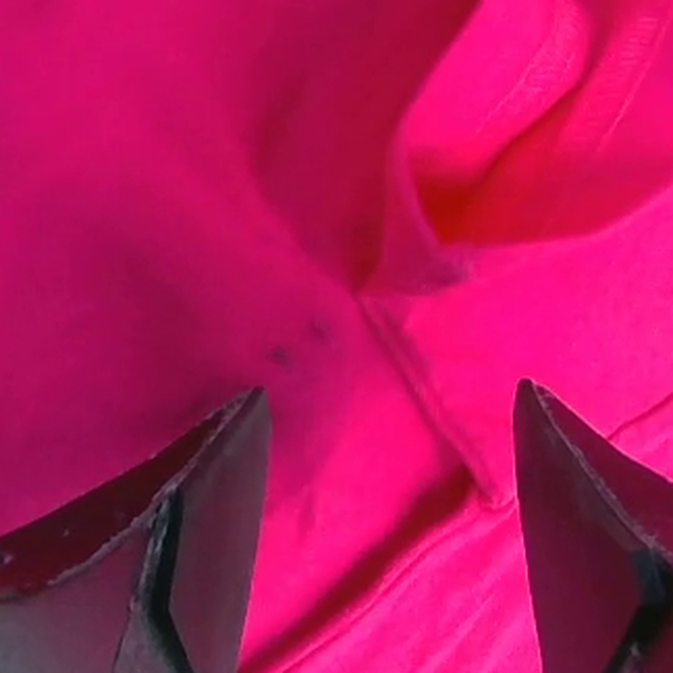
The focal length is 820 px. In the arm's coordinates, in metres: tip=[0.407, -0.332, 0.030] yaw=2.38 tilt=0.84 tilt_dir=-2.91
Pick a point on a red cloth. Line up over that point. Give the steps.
Red cloth: at (131, 115)
Spot straight below the gripper: (355, 389)
Gap right in the picture ≈ -0.040 m
Gap up in the picture ≈ 0.053 m
Picture right, in the arm's axes = (cos(yaw), sin(yaw)) = (cos(2.38), sin(2.38)) = (-0.724, 0.690)
Picture up, in the arm's axes = (-sin(yaw), cos(yaw)) = (-0.690, -0.724)
Move = gap right × picture right + gap up × picture up = -0.040 × (-0.724, 0.690) + 0.053 × (-0.690, -0.724) = (-0.008, -0.066) m
Target = tip + move = (0.407, -0.332) + (-0.008, -0.066) = (0.399, -0.398) m
Distance to move = √((-0.008)² + (-0.066)²) = 0.066 m
Lined up before moving (within 0.02 m)? 0.066 ≥ 0.02, so no
